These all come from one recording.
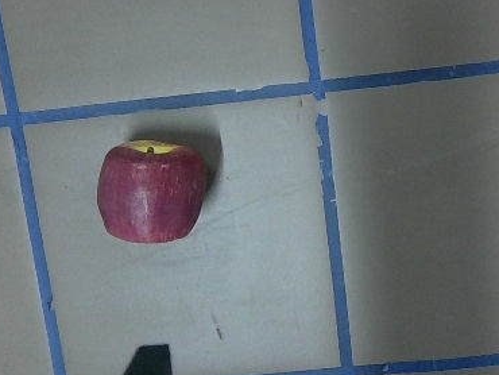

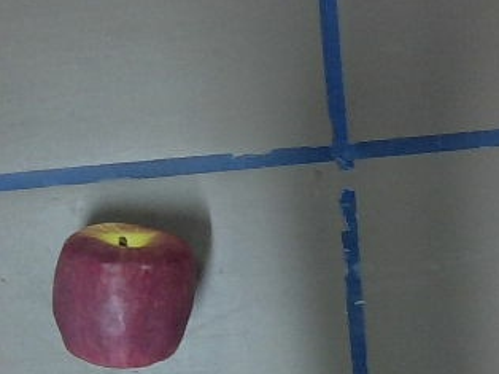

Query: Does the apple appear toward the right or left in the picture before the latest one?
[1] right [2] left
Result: 2
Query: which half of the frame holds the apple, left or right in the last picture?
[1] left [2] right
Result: 1
